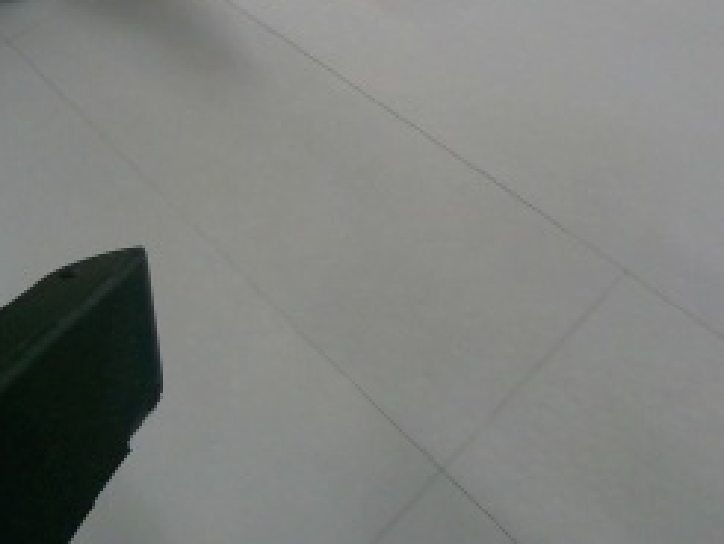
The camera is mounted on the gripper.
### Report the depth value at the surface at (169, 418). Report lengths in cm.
21.8

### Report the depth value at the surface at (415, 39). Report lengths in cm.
29.1

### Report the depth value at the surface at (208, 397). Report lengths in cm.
22.0

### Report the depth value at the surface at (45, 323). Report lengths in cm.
7.3

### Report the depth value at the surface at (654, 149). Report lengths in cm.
23.9

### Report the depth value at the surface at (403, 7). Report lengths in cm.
30.3

